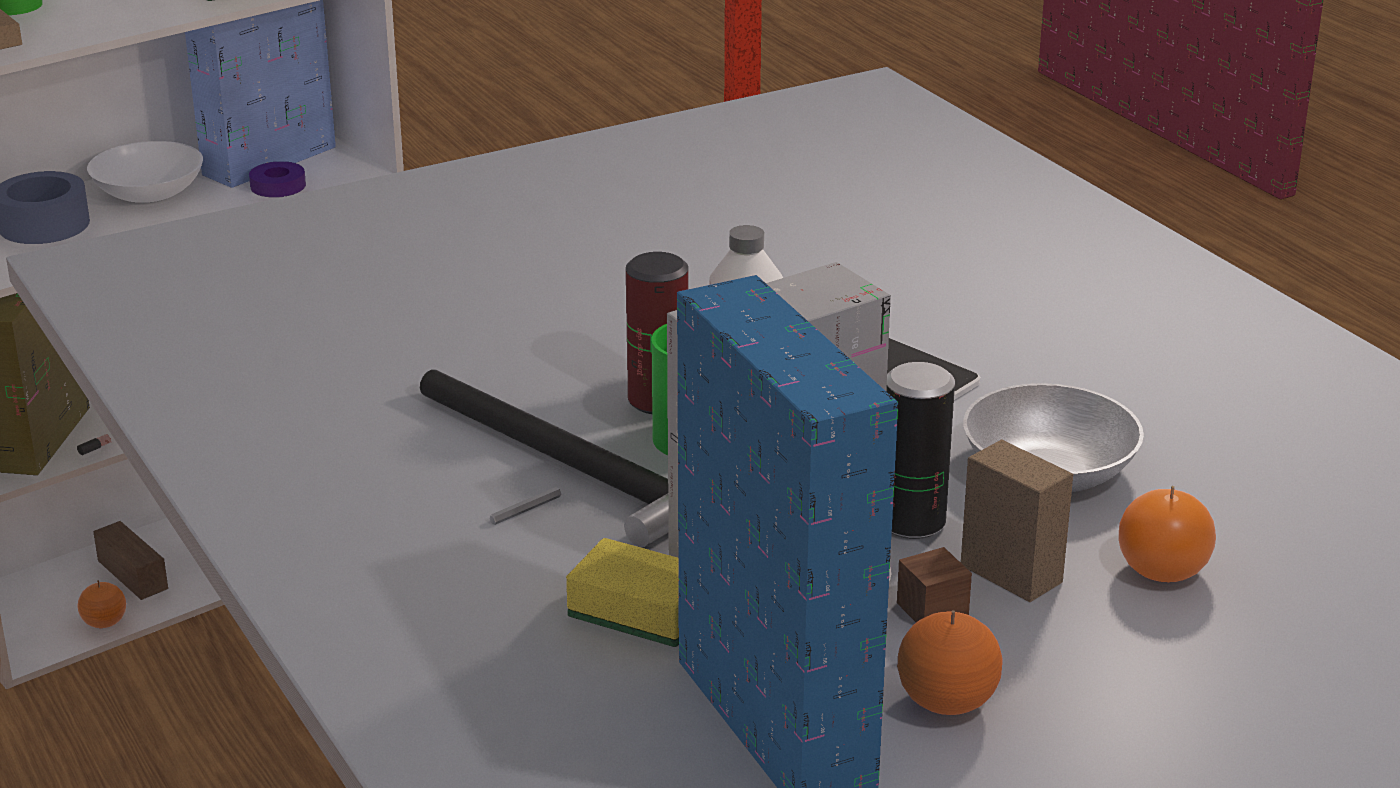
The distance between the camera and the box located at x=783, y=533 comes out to 1.39 meters.
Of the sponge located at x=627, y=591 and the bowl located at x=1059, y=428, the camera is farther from the bowl.
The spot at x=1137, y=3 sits 4.31 meters from the camera.
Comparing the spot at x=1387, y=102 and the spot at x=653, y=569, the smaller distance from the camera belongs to the spot at x=653, y=569.
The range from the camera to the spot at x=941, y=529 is 1.76 meters.
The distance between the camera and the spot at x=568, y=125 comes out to 4.40 meters.
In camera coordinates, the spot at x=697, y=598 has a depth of 1.55 meters.
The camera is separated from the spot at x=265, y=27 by 2.79 meters.
